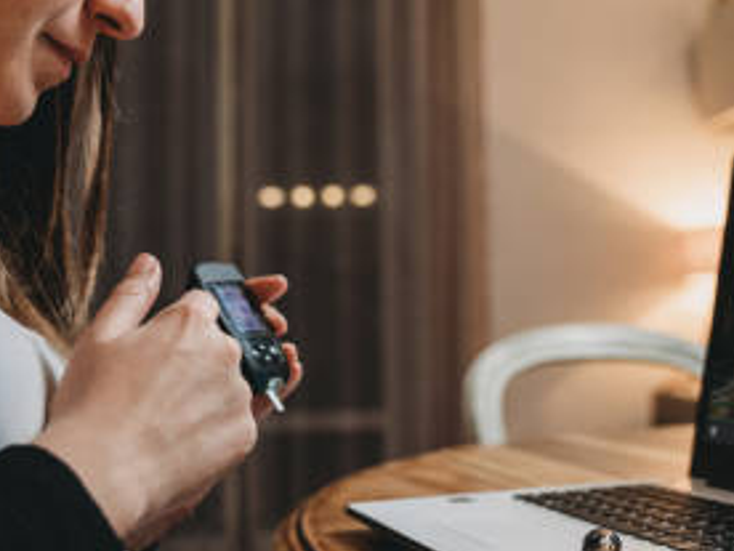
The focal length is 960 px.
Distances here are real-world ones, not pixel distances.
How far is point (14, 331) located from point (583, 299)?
3.00 m

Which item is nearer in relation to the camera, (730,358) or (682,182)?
(730,358)

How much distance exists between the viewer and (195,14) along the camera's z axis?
342 cm

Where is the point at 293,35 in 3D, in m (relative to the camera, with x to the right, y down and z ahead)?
(-0.25, -0.84, 3.44)

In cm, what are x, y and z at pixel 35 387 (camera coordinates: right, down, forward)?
(-22, 7, 68)

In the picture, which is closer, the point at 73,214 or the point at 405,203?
the point at 73,214

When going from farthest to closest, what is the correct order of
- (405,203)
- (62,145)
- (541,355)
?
(405,203) → (541,355) → (62,145)

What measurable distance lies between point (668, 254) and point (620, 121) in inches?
21.0

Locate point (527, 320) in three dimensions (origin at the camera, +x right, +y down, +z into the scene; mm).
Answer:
(598, 167, 3520)

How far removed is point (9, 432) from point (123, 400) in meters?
0.14

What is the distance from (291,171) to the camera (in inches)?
134

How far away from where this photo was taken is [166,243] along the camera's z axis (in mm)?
3370

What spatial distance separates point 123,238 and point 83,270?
2.42m

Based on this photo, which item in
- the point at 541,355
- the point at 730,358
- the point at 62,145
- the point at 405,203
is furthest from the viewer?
the point at 405,203

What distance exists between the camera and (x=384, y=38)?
3.41 m

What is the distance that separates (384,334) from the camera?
3.36 m

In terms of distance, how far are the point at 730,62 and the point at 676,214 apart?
0.62 meters

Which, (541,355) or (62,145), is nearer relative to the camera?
(62,145)

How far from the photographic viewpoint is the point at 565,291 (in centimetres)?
351

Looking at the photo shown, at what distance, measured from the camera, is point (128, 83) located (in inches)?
131

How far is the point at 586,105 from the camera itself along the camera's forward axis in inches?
140

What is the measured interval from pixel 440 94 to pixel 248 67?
672mm

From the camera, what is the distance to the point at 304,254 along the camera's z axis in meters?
3.39
